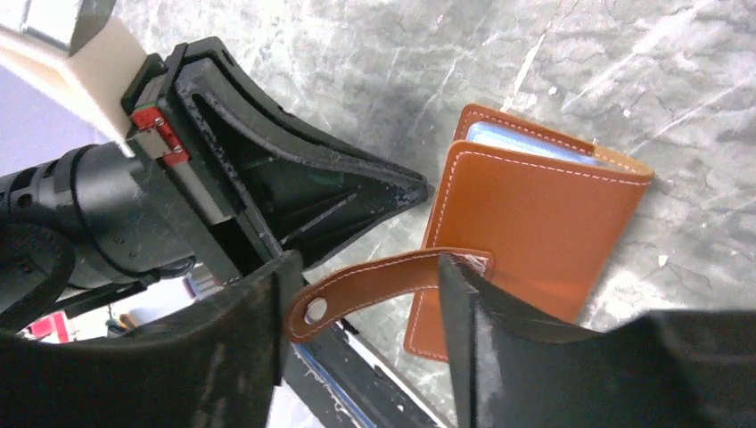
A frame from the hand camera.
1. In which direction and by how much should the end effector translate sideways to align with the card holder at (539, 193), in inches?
Something like 2.5 in right.
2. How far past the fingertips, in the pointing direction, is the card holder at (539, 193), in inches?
0.6 in along the approach axis.
